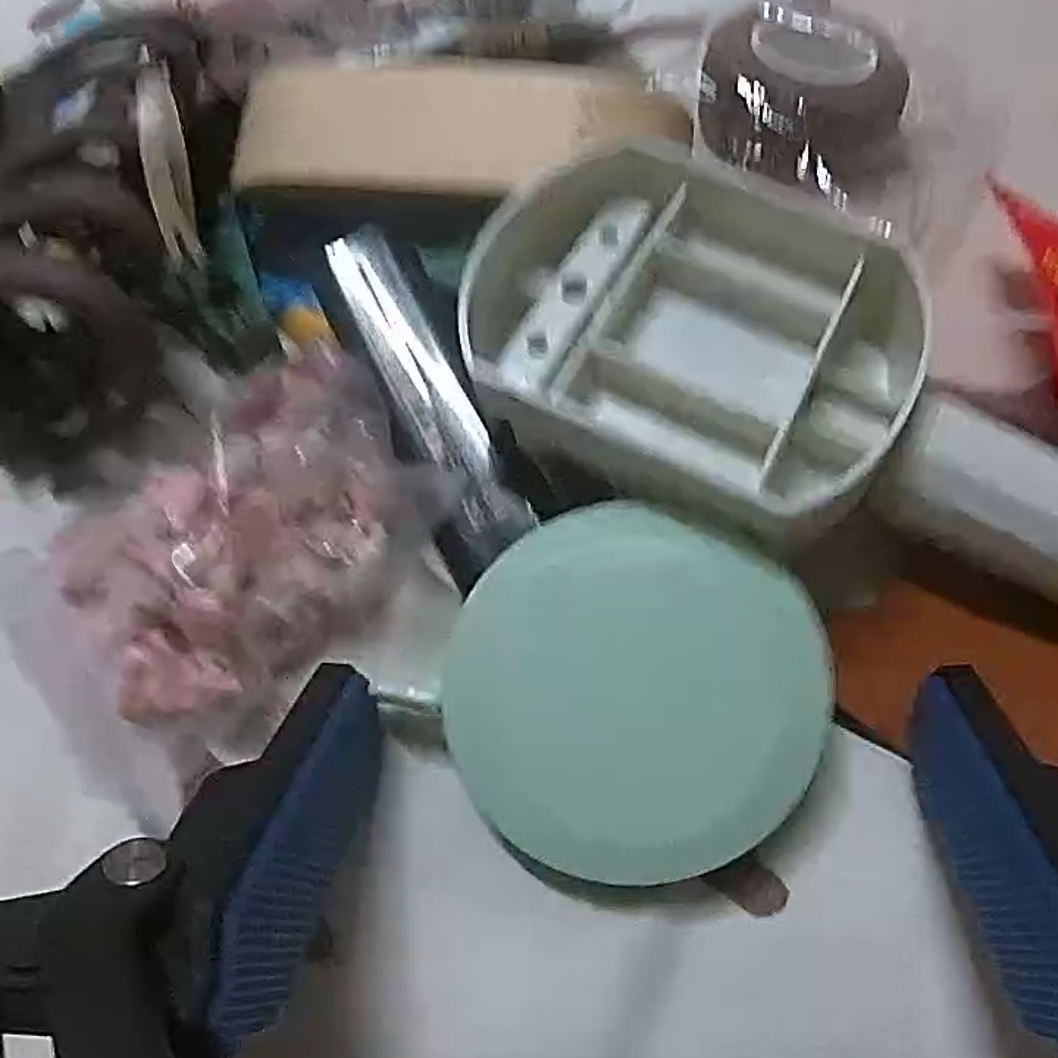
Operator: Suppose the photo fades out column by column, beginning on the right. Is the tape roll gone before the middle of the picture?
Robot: Yes
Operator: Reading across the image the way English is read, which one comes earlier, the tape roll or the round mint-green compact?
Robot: The round mint-green compact
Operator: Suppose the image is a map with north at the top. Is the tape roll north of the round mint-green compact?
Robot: Yes
